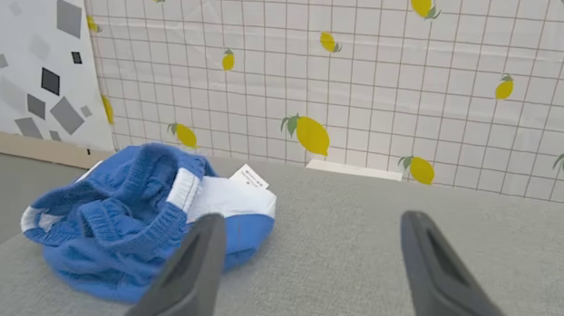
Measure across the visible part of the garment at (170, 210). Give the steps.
True size ≈ 16.0 cm
Opposite edges: (43, 255), (246, 184)
Size in the image = sqrt((246 - 43)^2 + (255 - 184)^2) = 215 px
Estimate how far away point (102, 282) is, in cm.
32.4
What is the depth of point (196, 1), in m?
0.98
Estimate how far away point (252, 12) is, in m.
0.95
